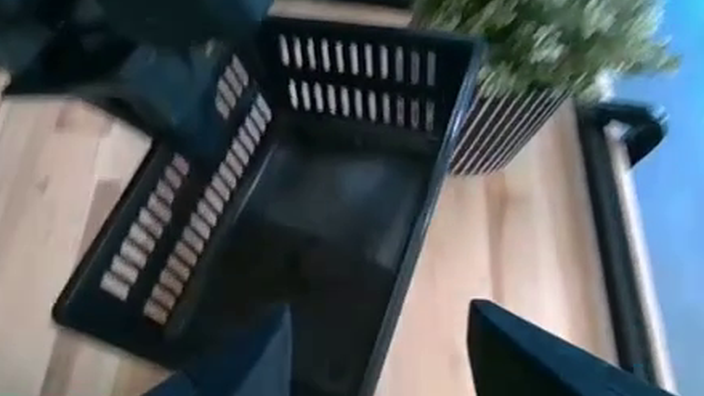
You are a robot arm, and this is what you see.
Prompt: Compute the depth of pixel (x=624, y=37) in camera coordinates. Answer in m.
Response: 0.313

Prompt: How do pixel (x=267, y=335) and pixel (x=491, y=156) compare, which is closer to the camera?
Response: pixel (x=267, y=335)

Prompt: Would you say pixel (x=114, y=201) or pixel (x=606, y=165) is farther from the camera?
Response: pixel (x=606, y=165)

